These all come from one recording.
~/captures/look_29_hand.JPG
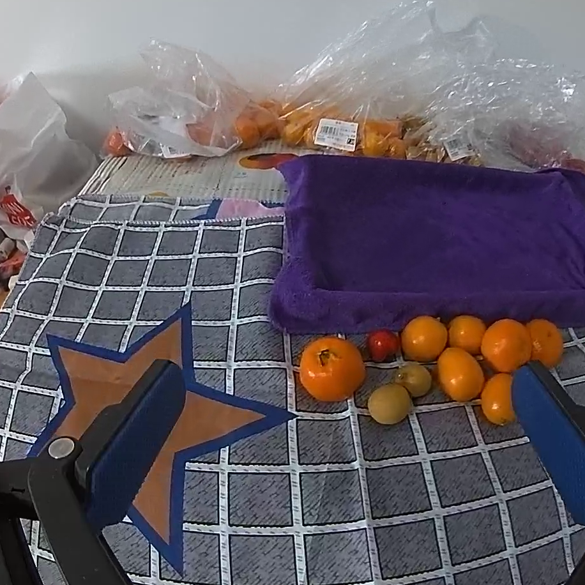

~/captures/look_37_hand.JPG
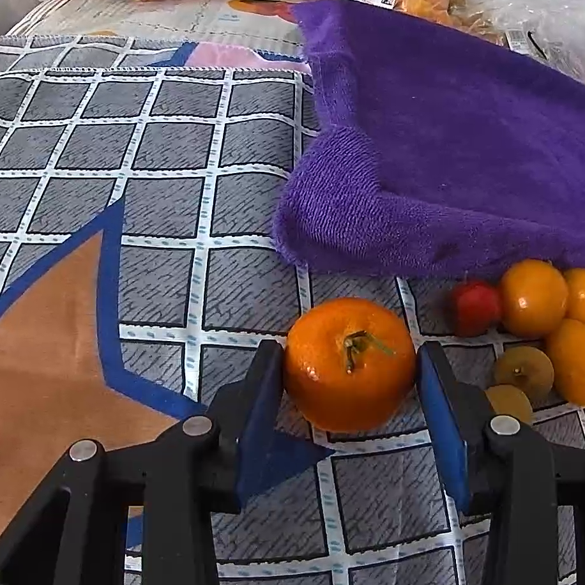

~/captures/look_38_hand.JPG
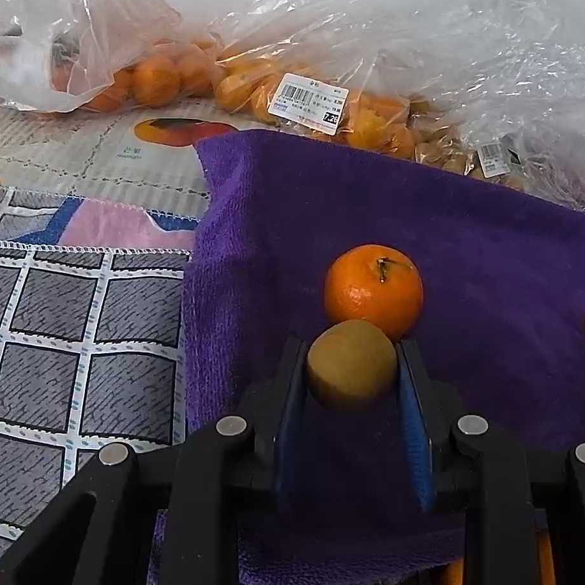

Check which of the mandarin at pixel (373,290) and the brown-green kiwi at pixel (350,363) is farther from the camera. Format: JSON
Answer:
{"value": "mandarin"}
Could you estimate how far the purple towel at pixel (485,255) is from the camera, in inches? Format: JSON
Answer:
{"value_in": 9.8}
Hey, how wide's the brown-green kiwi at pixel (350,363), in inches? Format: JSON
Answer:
{"value_in": 1.0}
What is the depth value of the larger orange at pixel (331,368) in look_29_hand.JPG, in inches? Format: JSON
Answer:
{"value_in": 9.2}
